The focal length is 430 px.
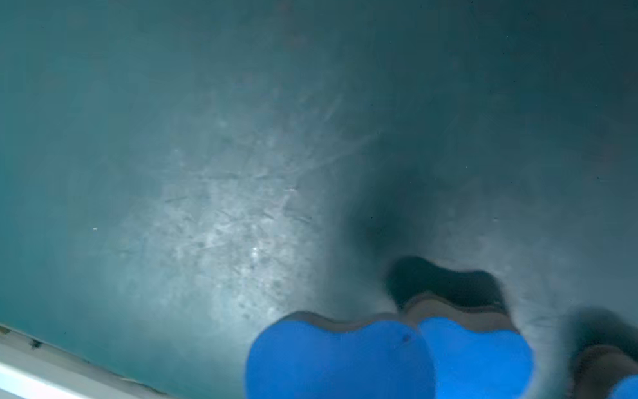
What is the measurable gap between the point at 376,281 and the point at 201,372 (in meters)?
0.07

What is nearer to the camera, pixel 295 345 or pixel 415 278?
pixel 295 345

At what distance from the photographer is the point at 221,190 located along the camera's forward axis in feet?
0.48

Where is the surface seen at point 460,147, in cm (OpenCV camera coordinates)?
(4.5, -1.5, 13.6)

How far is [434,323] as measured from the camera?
127 millimetres

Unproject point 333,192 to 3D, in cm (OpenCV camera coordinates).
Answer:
(0.5, -0.2, 14.2)

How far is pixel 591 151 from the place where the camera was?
0.13m

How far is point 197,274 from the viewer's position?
152 mm

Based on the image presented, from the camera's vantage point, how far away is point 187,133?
0.472ft

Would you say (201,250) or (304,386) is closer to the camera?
(304,386)

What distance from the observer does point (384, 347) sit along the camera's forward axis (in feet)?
0.27

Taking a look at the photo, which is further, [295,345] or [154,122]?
[154,122]

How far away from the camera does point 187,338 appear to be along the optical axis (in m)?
0.16

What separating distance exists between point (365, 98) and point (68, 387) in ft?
0.49

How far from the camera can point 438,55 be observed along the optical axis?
132mm

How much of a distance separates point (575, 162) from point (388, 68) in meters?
0.06

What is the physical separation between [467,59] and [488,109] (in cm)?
1.6

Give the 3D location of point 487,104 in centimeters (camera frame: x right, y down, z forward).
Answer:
(5.2, -2.7, 13.3)

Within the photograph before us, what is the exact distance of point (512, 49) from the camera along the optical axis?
130 millimetres

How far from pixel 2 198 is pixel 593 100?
7.83 inches
